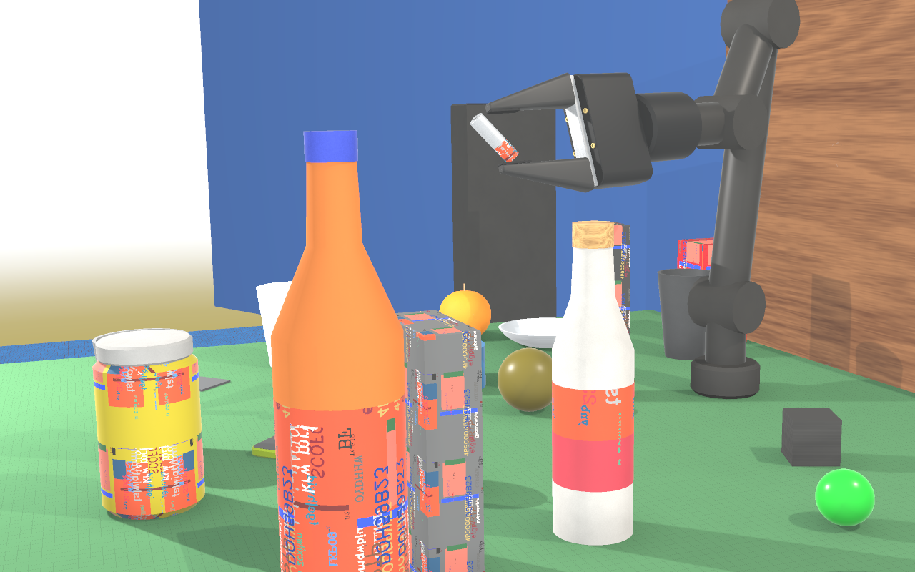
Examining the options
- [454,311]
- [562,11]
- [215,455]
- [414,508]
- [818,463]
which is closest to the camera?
[414,508]

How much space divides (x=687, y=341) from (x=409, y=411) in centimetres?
73.0

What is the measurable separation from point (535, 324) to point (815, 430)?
631mm

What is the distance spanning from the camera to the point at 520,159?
2.581 metres

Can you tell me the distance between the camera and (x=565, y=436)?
785 millimetres

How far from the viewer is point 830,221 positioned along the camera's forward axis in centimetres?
151.9

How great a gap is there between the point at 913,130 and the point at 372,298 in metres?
0.993

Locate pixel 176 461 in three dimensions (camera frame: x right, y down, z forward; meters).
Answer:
(-0.220, 0.137, 0.852)

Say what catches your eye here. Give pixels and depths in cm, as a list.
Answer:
- block (811,437): 94.9 cm

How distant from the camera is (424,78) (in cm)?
478.3

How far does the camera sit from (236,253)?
19.356 feet

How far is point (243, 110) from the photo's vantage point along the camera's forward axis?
224.41 inches

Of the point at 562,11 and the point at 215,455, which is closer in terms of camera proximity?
the point at 215,455

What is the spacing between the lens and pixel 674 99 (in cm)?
106.8

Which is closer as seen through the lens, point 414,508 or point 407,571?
point 407,571

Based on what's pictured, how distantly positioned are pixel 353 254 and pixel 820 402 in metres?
0.726

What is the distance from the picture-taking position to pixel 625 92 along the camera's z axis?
104.8 centimetres

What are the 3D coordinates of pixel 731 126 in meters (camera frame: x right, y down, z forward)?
(0.278, -0.161, 1.104)
